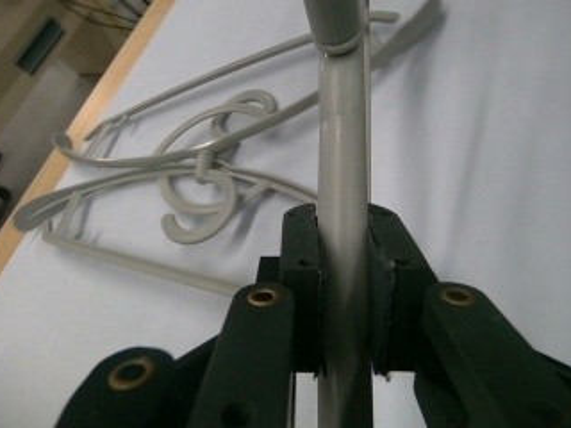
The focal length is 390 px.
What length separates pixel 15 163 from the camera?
1790mm

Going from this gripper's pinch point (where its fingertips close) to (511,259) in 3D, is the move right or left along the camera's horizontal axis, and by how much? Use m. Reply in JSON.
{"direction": "right", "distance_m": 0.111}

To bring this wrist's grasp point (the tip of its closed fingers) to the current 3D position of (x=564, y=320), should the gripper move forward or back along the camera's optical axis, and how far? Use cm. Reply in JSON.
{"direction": "forward", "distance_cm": 7.2}

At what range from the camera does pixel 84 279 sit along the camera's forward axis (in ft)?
1.128

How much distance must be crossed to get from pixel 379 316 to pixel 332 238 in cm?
2.1

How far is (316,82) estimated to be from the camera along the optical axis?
334mm

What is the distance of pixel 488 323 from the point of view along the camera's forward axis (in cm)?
6.3

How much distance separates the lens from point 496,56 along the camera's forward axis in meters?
0.270

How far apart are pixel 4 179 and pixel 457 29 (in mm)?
2023

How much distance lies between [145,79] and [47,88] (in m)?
1.953

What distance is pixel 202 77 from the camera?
387 mm

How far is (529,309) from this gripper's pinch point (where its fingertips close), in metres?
0.144

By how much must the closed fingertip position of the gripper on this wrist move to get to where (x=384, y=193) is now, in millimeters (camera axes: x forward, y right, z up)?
(146, 54, 21)

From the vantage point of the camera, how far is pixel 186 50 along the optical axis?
447 mm

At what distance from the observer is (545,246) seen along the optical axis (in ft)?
0.667

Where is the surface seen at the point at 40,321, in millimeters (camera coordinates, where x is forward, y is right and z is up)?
(342, -214, -94)

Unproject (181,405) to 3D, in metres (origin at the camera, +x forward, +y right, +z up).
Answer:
(0.062, -0.017, -0.031)

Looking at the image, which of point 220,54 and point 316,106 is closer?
point 316,106

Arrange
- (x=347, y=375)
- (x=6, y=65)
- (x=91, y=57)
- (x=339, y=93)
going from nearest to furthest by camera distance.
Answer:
(x=347, y=375), (x=339, y=93), (x=6, y=65), (x=91, y=57)

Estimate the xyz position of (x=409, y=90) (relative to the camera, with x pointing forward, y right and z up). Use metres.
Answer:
(0.289, 0.094, 0.094)

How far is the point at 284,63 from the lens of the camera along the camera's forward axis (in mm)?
366

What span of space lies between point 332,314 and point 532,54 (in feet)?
0.875

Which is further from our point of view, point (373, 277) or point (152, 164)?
point (152, 164)

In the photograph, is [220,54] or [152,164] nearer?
[152,164]

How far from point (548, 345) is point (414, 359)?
148 millimetres

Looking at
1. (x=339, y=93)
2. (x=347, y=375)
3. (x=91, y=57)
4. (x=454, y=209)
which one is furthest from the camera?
(x=91, y=57)

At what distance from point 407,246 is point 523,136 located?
202 mm
